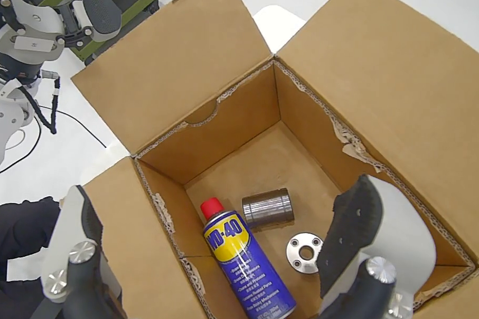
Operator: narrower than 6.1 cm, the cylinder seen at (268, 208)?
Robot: yes
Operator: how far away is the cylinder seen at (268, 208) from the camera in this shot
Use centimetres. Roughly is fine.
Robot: 37 cm
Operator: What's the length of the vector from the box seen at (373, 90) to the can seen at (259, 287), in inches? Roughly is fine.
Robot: 11 in
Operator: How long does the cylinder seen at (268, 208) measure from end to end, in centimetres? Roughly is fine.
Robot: 7 cm
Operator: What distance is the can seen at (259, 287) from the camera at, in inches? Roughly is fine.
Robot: 13 in
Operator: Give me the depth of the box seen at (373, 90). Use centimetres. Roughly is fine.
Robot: 25 cm
